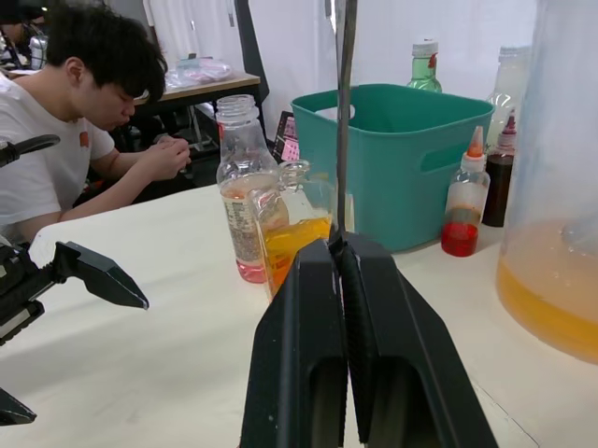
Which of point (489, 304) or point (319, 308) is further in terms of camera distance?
point (489, 304)

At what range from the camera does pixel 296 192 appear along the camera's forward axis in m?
0.34

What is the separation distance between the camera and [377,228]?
0.43m

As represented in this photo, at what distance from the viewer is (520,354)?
30.7 centimetres

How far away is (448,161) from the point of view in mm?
404

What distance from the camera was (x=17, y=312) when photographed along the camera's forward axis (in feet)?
0.76

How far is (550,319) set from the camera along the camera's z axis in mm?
306

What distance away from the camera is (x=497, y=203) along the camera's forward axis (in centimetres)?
46.3

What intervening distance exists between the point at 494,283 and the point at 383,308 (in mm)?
379

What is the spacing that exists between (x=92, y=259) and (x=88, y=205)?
2.211 feet

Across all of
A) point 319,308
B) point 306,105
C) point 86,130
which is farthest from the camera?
point 86,130

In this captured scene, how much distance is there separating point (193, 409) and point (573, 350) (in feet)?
1.02

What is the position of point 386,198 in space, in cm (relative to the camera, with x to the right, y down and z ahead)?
(9.5, -2.4, 40.8)

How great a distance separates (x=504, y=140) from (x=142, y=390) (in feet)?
1.54

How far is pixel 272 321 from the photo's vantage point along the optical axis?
0.223 feet

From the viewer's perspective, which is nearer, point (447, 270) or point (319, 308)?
point (319, 308)

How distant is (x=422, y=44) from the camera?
23.68 inches

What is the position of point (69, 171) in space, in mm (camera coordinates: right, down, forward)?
(-573, -120, 904)

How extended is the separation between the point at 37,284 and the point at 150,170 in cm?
68.7

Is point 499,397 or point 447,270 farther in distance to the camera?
point 447,270

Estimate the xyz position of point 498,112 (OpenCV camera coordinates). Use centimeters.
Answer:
(27.1, -14.7, 49.8)

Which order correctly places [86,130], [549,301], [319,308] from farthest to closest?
[86,130] > [549,301] > [319,308]
